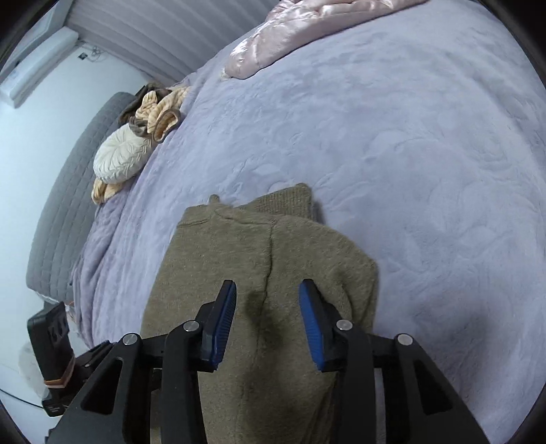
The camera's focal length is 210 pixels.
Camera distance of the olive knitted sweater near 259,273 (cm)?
14.3 centimeters from the camera.
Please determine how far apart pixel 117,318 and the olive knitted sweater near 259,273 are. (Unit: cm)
Somewhere around 44.8 centimeters.
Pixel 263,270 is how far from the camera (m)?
Estimated at 0.142 meters.
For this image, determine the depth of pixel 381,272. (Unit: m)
Maybe 0.107 meters.
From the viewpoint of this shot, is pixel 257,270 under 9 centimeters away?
no
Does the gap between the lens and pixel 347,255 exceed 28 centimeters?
no
